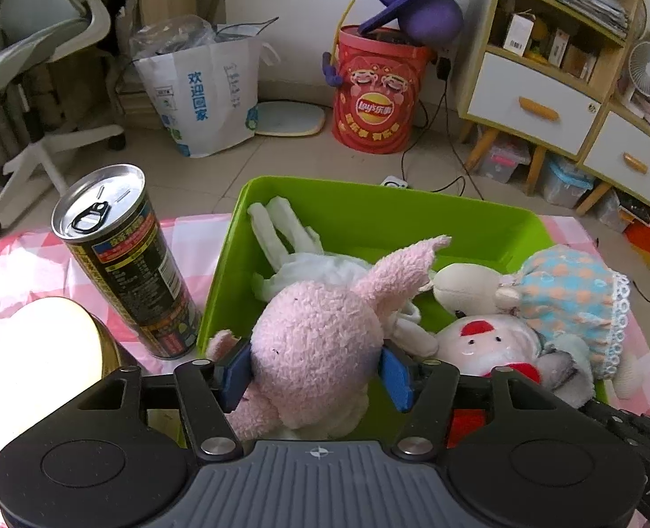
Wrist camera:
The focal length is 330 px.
the green plastic bin at (x=364, y=220) depth (from camera) (cm): 26.1
the round pale lid at (x=39, y=362) depth (from camera) (cm): 9.8
the white paper bag at (x=213, y=95) depth (from camera) (cm): 77.8
the pink plush bunny at (x=320, y=327) depth (from camera) (cm): 12.6
the tall dark drink can at (x=128, y=260) depth (from camera) (cm): 14.0
the drawer cabinet at (x=554, y=85) depth (from camera) (cm): 59.7
straight-line distance the tall dark drink can at (x=128, y=260) to the pink plush bunny at (x=320, y=327) (cm): 9.6
